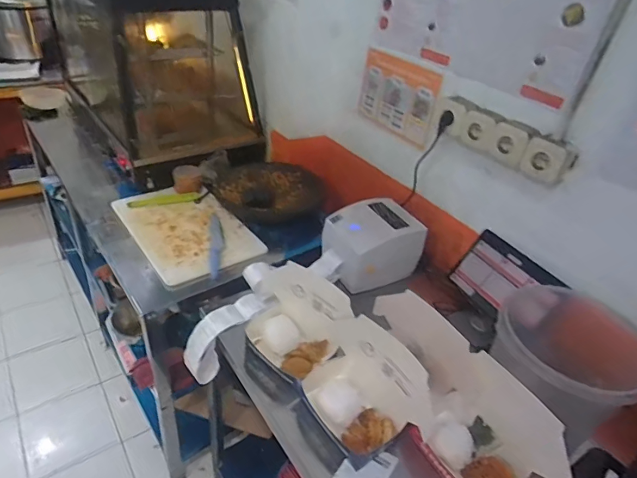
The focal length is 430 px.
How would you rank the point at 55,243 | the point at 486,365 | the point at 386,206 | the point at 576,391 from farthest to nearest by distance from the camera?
the point at 55,243, the point at 386,206, the point at 486,365, the point at 576,391

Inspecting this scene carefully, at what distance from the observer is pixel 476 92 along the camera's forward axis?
102.2 cm

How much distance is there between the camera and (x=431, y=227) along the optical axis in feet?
4.013

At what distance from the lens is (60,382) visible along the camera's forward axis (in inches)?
70.21

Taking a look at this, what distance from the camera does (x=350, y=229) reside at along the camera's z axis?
1090mm

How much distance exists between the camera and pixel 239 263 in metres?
1.169

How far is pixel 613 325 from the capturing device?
2.805ft

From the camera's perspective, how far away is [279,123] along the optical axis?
1.529 metres

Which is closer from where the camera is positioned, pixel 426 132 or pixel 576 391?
pixel 576 391

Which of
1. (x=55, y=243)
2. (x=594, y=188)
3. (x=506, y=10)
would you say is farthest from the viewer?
(x=55, y=243)

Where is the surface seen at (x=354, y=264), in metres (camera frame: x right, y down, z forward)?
(0.091, 0.064, 1.101)

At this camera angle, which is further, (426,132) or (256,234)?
(256,234)

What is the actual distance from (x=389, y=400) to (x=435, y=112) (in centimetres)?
70.7

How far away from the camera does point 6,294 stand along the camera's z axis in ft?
6.878

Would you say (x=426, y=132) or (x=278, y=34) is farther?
(x=278, y=34)

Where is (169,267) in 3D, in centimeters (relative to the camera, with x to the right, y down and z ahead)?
(-38.1, 7.3, 109.5)

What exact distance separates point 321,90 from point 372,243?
0.608 meters

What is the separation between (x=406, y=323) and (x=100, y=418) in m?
1.375

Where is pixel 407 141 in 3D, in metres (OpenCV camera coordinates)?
(0.250, -0.274, 1.229)

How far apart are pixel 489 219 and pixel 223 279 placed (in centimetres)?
70.7

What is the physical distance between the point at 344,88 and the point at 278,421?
98.5 centimetres

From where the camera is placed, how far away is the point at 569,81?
839 millimetres

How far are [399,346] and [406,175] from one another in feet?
2.011
